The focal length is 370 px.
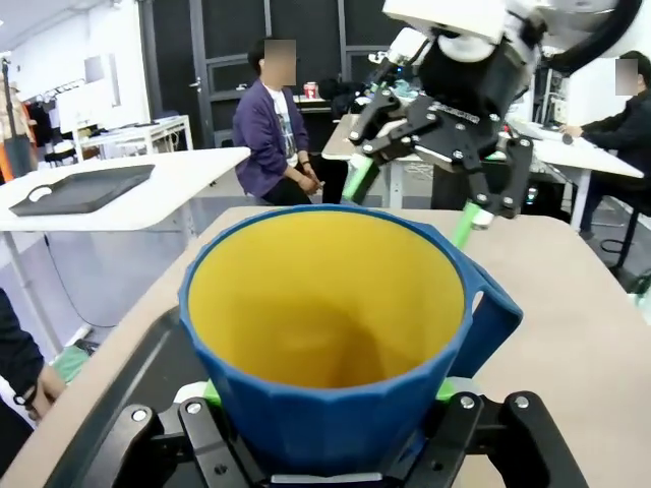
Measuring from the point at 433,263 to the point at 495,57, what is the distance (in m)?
0.211

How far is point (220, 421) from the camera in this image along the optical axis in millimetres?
97

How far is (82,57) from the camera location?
13.063 ft

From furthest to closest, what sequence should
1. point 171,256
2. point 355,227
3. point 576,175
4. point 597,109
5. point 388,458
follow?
point 597,109 > point 171,256 > point 576,175 > point 355,227 > point 388,458

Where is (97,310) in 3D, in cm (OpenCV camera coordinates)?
(-129.2, 33.9, 179.7)

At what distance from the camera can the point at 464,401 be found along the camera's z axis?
9.3 cm

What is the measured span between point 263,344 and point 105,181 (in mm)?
939

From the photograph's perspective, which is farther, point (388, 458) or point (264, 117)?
point (264, 117)

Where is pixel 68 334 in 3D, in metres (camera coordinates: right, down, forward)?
(-1.368, 0.449, 1.598)

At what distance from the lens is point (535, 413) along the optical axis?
0.276ft

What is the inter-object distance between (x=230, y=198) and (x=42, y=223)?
2819 mm

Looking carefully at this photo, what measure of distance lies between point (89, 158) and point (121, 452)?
4.947 metres

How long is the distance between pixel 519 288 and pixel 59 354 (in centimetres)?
181.3

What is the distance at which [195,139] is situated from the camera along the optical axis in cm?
468.0

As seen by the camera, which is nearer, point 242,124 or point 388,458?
point 388,458

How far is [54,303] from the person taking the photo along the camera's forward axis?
185.9 cm

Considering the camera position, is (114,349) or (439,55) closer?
(439,55)

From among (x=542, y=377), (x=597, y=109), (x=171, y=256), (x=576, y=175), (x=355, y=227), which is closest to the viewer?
(x=355, y=227)

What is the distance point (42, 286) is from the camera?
203.4 cm

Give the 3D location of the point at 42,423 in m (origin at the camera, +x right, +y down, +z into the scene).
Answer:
(-0.253, 0.155, 0.232)

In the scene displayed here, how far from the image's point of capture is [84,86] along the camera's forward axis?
11.783 feet

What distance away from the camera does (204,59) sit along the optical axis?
13.654ft

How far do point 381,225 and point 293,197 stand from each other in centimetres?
204.8
